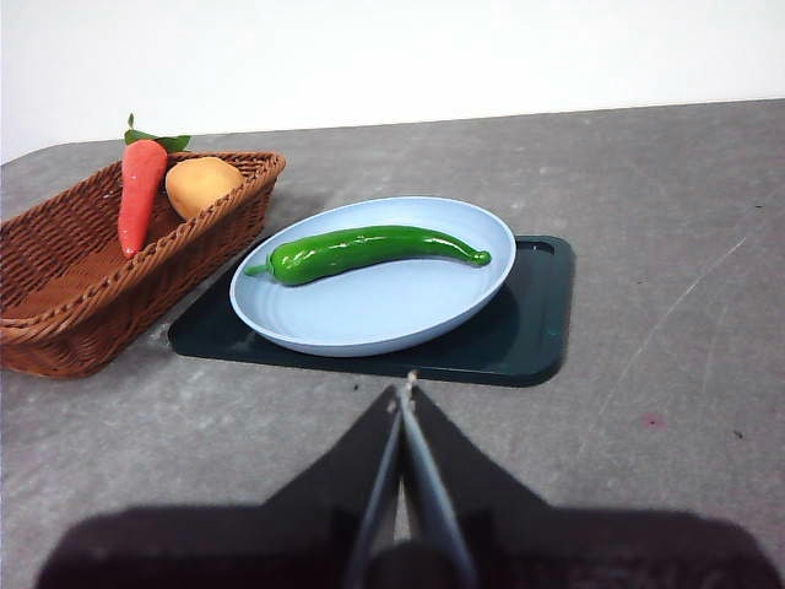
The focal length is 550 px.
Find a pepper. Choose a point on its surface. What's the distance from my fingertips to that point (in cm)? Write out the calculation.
Where the fingertips would meet: pixel (406, 425), depth ~ 12.3 cm
Pepper: pixel (369, 249), depth ~ 41.3 cm
Forward = object depth - fingertip depth = 41.3 - 12.3 = 29.0 cm
Right of the fingertips ~ -2.5 cm
Down from the fingertips ~ -6.2 cm
Straight-line distance = sqrt(forward**2 + right**2 + down**2) = sqrt(29.0**2 + (-2.5)**2 + (-6.2)**2) = 29.8 cm
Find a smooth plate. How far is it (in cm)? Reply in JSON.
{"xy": [369, 323], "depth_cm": 36.5}
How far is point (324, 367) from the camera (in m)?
0.342
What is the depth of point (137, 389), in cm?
35.1
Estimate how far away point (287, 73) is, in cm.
76.2
